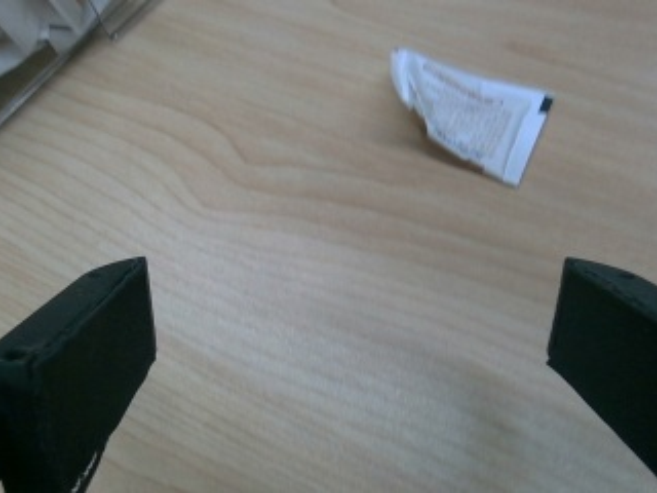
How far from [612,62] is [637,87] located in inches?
0.64

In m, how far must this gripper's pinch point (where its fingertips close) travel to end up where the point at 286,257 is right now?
0.047

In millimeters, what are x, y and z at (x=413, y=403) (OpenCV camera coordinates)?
(25, 45, 130)

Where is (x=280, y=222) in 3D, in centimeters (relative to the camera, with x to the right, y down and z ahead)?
(-1.8, -0.9, 16.3)

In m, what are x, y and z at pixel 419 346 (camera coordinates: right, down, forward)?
(0.028, 0.030, 0.138)

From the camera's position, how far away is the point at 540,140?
17.3cm

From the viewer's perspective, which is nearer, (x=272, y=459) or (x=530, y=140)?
(x=272, y=459)

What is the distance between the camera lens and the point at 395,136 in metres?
0.179

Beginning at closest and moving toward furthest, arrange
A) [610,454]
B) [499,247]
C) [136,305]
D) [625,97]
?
[136,305] < [610,454] < [499,247] < [625,97]

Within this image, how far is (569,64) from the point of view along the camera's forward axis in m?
0.192

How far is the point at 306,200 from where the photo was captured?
167 millimetres

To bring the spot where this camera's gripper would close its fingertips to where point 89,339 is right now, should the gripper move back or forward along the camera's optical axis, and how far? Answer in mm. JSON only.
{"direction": "back", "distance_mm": 44}

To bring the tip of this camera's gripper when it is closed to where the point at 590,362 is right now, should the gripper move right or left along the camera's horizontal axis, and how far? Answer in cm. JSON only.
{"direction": "right", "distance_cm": 4.4}

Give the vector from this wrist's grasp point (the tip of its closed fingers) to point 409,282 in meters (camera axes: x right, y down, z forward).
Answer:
(0.022, 0.005, 0.035)

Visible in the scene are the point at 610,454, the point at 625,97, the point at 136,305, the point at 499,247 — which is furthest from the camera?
the point at 625,97

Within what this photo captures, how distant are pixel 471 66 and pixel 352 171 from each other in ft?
0.252

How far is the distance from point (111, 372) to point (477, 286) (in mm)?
111

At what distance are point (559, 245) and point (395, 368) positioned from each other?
0.070 metres

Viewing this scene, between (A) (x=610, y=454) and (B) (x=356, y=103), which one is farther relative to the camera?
(B) (x=356, y=103)

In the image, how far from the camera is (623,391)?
0.254 ft

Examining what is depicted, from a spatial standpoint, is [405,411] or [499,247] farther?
[499,247]

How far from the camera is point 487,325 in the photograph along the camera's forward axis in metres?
0.139

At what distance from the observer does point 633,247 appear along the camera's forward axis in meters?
0.149

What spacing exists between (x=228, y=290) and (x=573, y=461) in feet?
0.368

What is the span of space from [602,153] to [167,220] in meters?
0.165

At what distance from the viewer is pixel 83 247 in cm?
16.4

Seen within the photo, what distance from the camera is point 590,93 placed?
0.183 meters
